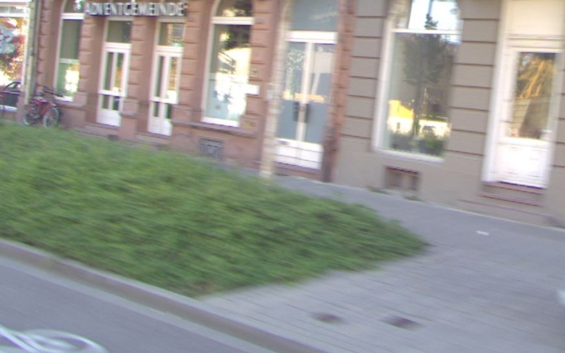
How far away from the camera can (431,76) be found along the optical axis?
47.3ft

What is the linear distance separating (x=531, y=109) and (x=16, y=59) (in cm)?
1650

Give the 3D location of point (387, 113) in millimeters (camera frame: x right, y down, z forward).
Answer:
(2114, -1218, 12720)

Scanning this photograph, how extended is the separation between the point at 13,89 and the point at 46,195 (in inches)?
662

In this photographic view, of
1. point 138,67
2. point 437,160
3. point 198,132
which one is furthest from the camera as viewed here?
point 138,67

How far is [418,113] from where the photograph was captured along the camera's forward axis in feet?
46.8

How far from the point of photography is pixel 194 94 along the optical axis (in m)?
16.1

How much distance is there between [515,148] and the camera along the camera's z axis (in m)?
10.8

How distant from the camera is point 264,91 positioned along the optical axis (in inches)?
569

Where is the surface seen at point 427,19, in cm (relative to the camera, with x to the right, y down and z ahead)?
(324, -341, 1393)

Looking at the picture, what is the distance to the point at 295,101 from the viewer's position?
559 inches

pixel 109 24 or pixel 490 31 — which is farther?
pixel 109 24

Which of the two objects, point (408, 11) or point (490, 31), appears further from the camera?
point (408, 11)

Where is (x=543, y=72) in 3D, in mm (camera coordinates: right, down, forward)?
(8389, -3206, 19419)

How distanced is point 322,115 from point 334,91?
3.20ft

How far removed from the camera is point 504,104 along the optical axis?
35.8ft

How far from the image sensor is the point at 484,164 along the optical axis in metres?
10.8

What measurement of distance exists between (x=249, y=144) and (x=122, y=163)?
23.3 feet

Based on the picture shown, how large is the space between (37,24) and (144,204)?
15965 mm

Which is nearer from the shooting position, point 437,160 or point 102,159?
point 102,159

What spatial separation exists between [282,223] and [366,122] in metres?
6.42

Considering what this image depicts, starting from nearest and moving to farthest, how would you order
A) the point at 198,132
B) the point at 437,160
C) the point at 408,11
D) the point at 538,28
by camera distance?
the point at 538,28, the point at 437,160, the point at 408,11, the point at 198,132

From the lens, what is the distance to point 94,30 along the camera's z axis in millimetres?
18961
